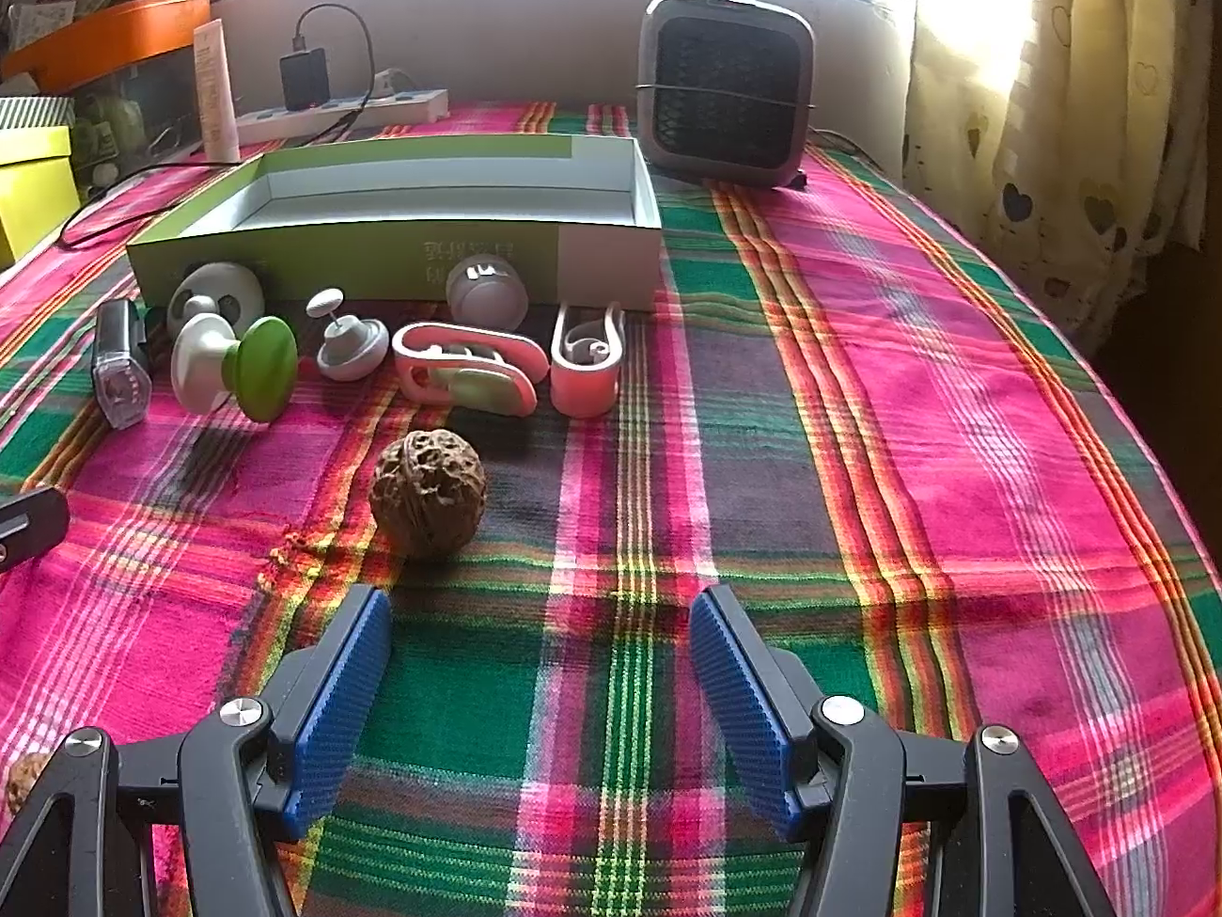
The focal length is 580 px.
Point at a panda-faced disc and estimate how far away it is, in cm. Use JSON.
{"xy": [216, 294], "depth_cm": 19.6}
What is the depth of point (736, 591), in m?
0.127
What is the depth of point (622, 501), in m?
0.150
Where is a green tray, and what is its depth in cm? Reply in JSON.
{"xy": [399, 256], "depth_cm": 20.9}
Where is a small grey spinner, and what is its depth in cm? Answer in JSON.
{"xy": [351, 342], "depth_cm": 17.7}
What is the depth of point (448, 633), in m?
0.122
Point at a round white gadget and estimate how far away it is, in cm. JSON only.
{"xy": [486, 284], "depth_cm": 18.9}
